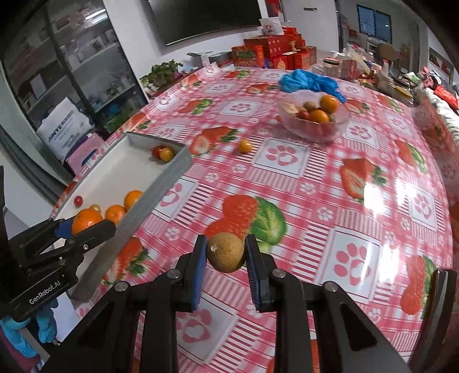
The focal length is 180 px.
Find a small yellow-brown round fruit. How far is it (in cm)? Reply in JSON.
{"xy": [225, 248], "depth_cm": 10.1}
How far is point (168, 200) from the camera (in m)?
0.24
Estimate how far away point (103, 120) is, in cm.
112.1
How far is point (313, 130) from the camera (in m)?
0.22
